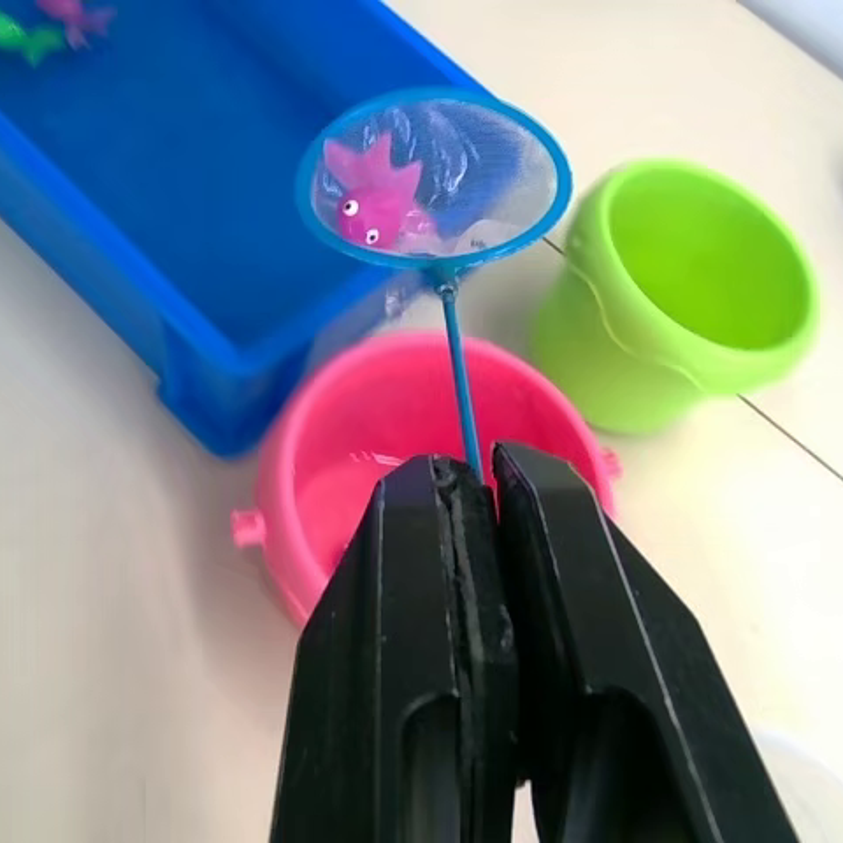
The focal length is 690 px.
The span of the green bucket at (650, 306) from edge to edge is 134 millimeters.
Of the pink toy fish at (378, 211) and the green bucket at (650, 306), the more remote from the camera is the green bucket.
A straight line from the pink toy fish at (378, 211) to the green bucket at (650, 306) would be 136 millimeters long.
